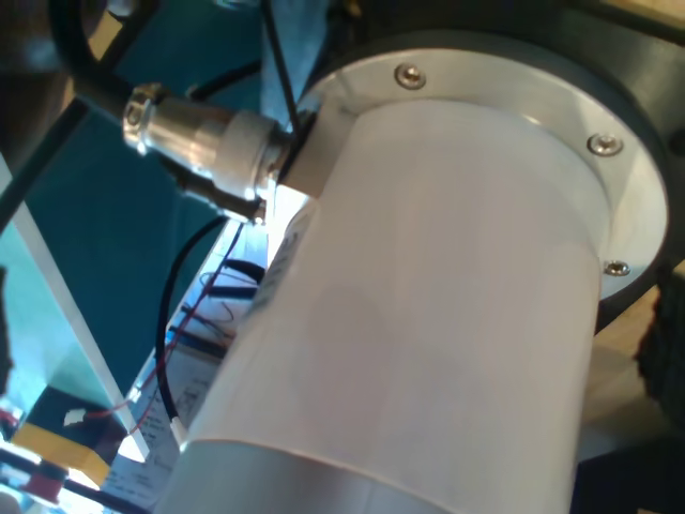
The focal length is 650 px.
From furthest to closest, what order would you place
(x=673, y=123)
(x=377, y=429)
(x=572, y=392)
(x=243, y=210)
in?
(x=243, y=210), (x=673, y=123), (x=572, y=392), (x=377, y=429)

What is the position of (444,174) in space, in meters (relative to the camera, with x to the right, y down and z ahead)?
(0.025, -0.021, 0.157)

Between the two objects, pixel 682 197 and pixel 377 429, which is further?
pixel 682 197

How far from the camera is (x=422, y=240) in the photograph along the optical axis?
0.146 meters

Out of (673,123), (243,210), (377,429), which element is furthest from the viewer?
(243,210)

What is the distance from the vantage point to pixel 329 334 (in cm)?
13.6

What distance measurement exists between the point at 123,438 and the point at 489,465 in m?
0.592

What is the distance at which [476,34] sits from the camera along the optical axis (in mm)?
161

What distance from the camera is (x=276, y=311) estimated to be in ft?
0.484

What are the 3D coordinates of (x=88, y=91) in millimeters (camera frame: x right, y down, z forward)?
(-81, -54, 211)

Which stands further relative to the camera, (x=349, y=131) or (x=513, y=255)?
(x=349, y=131)

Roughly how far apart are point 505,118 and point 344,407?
3.45 inches

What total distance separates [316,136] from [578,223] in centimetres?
7.4

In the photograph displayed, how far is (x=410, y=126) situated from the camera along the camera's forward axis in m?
0.168

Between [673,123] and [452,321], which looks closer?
[452,321]

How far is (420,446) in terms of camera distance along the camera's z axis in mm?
122

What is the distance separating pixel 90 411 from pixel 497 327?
54.8 centimetres

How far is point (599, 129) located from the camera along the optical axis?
0.566 feet

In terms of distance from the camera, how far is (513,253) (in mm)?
148

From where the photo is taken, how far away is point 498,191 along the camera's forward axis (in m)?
0.155

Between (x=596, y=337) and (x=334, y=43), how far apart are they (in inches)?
6.85

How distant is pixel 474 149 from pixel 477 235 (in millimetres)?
25

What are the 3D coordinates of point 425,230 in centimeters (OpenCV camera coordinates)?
(1.9, -0.7, 14.8)
